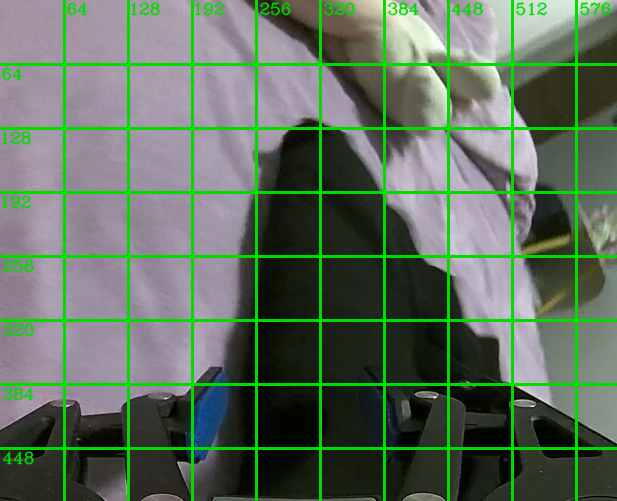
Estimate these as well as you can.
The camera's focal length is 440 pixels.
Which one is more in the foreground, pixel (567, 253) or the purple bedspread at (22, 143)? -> the purple bedspread at (22, 143)
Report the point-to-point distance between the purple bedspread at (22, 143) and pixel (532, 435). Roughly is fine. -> 8 inches
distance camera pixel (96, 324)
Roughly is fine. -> 6 inches
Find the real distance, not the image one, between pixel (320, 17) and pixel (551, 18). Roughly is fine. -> 74 inches
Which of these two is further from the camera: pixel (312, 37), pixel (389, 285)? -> pixel (312, 37)
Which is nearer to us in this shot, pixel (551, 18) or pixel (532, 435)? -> pixel (532, 435)
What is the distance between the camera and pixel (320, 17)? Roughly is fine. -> 18 inches
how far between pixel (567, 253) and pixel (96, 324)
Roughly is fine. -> 98 inches
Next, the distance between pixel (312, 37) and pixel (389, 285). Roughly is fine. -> 15 inches
